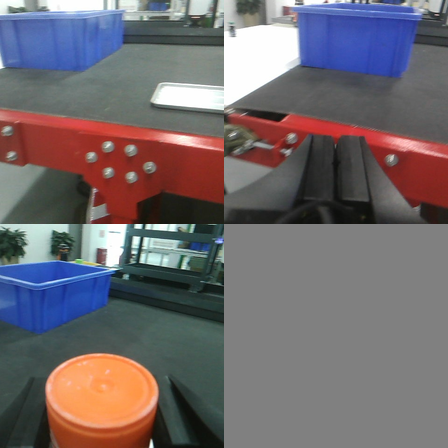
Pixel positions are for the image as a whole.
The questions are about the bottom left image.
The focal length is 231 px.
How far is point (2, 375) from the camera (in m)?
0.557
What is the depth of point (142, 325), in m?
0.898
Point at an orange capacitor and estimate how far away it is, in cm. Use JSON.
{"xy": [102, 392], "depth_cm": 8.8}
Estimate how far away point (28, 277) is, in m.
1.053
